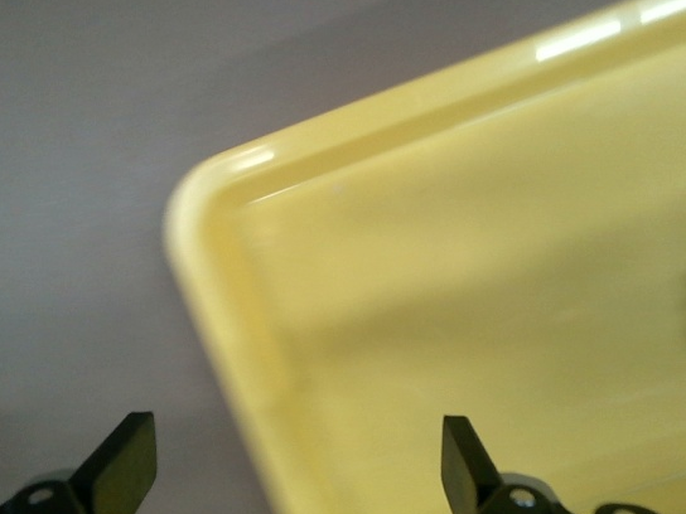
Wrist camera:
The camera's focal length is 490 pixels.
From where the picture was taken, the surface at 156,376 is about 0.258 m away.
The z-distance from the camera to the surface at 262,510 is 0.271 m.
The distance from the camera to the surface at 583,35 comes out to 0.199 m.
